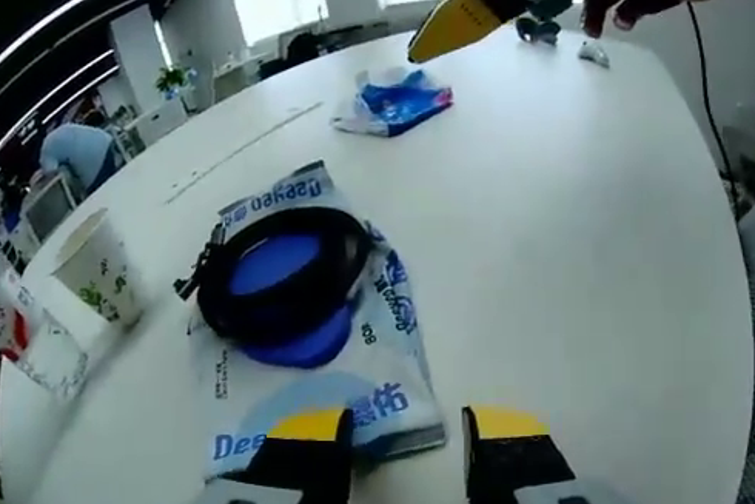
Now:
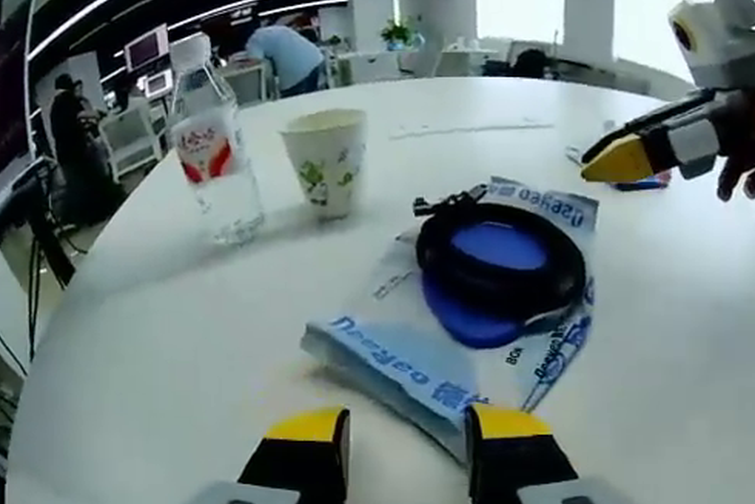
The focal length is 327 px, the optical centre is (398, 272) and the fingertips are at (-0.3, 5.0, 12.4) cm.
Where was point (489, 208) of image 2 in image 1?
[237, 240]
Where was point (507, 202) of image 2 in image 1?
[246, 223]
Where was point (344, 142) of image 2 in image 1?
[100, 251]
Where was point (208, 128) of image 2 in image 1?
out of view
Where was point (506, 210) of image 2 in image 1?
[251, 230]
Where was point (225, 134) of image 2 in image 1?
[12, 305]
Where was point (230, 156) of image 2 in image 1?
[25, 322]
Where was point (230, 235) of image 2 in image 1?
[71, 386]
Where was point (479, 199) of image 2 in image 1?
[224, 240]
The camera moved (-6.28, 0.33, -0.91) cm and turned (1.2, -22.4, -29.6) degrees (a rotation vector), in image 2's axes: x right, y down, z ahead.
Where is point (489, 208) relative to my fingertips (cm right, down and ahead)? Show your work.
Same point in image 1: (237, 240)
Lens distortion: too large to triangulate
Estimated depth ≈ 22.7 cm
Right of the camera ≈ 6.6 cm
Down from the camera ≈ -4.6 cm
From the fingertips = (right, down, depth) - fingertips = (6.6, -4.6, 22.7) - (-0.3, 5.0, 12.4) = (6.9, -9.6, 10.3) cm
Between the fingers? no
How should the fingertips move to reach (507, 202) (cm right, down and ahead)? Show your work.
Same point in image 1: (246, 223)
Lens distortion: too large to triangulate
Estimated depth ≈ 23.7 cm
Right of the camera ≈ 8.4 cm
Down from the camera ≈ -5.3 cm
From the fingertips = (right, down, depth) - fingertips = (8.4, -5.3, 23.7) - (-0.3, 5.0, 12.4) = (8.7, -10.3, 11.3) cm
Between the fingers? no
